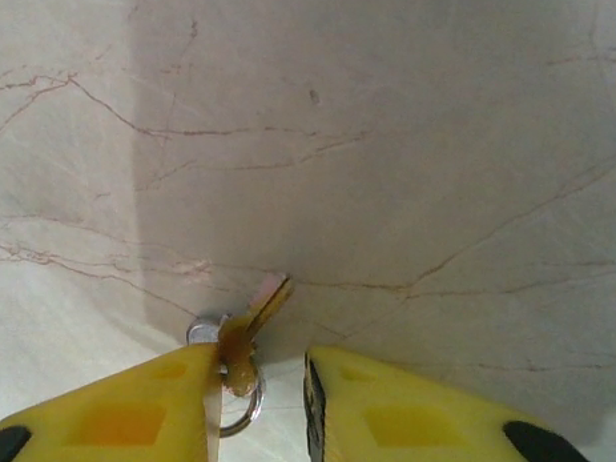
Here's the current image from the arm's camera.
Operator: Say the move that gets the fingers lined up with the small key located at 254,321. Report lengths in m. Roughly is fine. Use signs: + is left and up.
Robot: [+0.00, +0.01]
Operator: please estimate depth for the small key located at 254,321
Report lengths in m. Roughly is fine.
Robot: 0.09
